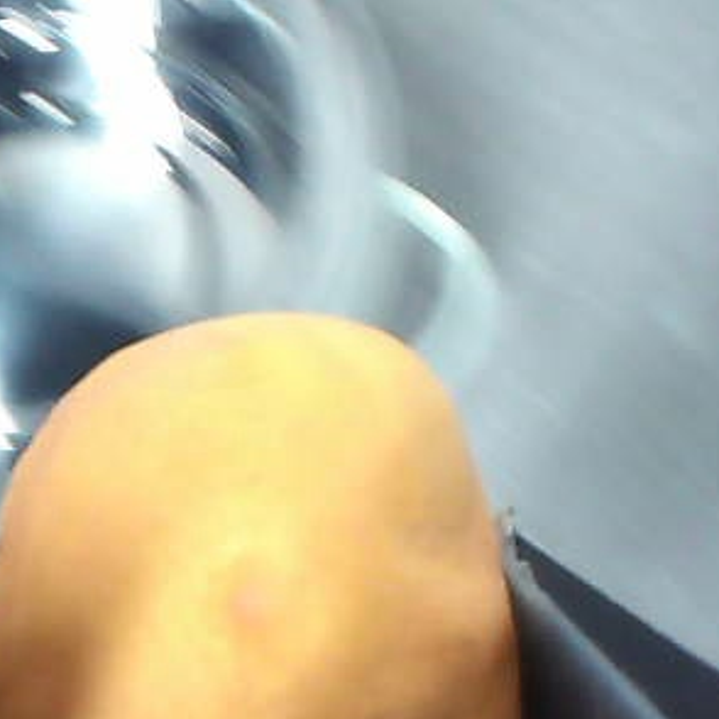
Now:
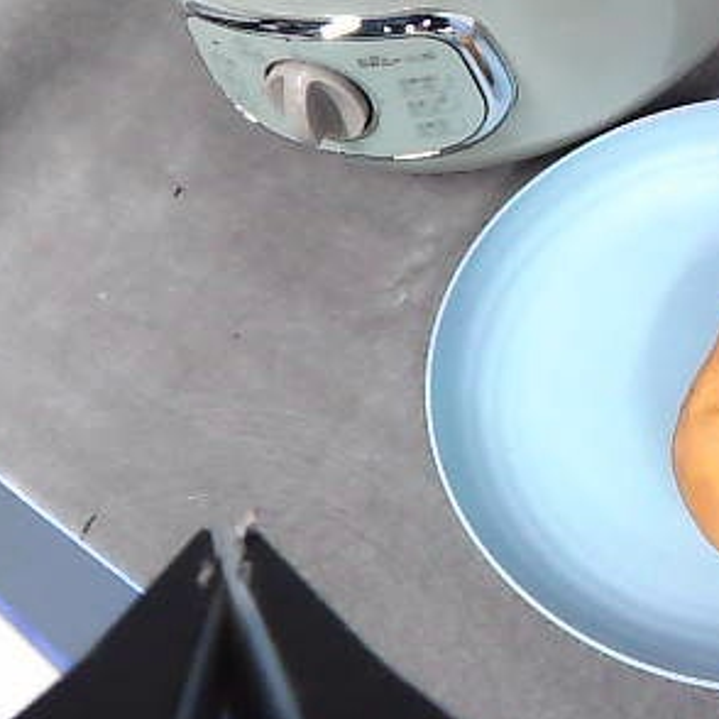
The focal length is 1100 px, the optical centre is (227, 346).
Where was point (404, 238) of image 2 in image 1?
out of view
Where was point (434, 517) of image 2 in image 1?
out of view
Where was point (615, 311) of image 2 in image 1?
out of view
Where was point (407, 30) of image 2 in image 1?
out of view
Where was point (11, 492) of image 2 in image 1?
out of view
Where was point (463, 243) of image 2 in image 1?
out of view
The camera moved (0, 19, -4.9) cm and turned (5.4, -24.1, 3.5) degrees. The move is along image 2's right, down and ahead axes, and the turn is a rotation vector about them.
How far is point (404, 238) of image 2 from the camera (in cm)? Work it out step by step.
In image 1: out of view, so can't triangulate
Depth by eye ≈ 45.1 cm
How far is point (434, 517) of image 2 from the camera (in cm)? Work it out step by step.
In image 1: out of view, so can't triangulate
Depth by eye ≈ 40.2 cm
